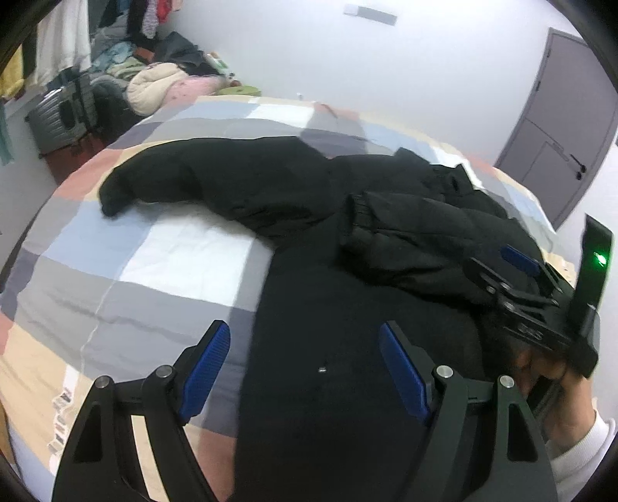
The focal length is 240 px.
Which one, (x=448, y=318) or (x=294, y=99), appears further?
(x=294, y=99)

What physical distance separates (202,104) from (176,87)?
0.832 m

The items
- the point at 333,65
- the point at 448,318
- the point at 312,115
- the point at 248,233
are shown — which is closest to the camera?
the point at 448,318

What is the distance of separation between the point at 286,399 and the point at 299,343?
0.188 ft

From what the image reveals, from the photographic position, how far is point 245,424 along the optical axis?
6.63 inches

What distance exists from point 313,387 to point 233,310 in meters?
0.132

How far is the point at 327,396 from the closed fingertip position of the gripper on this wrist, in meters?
0.106

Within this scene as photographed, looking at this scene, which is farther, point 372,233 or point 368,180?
point 368,180

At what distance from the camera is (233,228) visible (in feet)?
1.115

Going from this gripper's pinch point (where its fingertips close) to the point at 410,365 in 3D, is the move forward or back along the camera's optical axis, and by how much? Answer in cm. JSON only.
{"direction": "back", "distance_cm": 5.4}

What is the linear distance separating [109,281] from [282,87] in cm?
172.2

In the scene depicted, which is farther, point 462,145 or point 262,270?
point 462,145

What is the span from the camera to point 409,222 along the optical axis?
10.17 inches

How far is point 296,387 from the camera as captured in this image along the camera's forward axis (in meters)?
0.194

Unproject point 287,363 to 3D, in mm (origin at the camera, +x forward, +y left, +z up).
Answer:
(208, 16, -97)

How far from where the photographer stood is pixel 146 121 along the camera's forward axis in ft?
1.853

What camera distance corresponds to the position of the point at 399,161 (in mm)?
435

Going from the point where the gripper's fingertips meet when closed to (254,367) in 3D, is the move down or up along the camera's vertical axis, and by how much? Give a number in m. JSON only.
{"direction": "down", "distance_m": 0.068}

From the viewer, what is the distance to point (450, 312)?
25.3 centimetres

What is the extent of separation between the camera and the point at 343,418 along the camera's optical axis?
17.4 cm

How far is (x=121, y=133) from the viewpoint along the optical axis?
1.067 meters

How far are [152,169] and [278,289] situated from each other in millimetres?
268

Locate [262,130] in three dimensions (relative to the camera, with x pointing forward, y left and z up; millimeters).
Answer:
(528, 106, 326)

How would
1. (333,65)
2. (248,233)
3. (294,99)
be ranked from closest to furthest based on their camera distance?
1. (248,233)
2. (333,65)
3. (294,99)

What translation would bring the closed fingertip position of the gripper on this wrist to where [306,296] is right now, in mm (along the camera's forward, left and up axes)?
(120, -2, -4)

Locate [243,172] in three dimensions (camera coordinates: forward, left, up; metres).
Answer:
(0.311, 0.087, 0.122)

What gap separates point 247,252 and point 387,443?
0.284 m
